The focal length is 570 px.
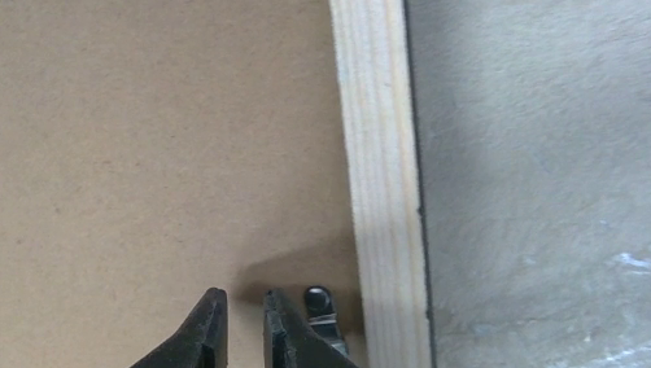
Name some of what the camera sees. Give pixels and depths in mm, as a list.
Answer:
- bench (599, 117): 137 mm

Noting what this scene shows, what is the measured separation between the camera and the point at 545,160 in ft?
0.461

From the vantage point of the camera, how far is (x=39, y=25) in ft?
0.511

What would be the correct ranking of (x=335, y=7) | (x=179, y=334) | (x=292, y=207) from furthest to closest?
1. (x=292, y=207)
2. (x=335, y=7)
3. (x=179, y=334)

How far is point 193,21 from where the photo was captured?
0.484 feet

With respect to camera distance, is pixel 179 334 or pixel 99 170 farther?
pixel 99 170

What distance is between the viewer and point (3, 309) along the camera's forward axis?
0.577 feet

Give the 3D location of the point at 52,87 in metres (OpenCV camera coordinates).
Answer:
(-0.079, -0.028, 0.158)

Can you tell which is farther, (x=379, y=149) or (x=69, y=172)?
(x=69, y=172)

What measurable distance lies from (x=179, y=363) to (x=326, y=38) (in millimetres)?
86

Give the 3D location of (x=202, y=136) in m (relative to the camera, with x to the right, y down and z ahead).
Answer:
(-0.033, -0.013, 0.152)

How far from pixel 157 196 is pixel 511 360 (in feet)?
0.346

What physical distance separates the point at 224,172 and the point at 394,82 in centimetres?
5.2

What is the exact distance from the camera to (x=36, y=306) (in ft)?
0.568

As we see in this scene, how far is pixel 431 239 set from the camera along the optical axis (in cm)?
14.9

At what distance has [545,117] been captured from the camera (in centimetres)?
13.9

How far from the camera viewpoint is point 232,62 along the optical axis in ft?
0.483

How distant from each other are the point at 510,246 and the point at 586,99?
0.124 feet
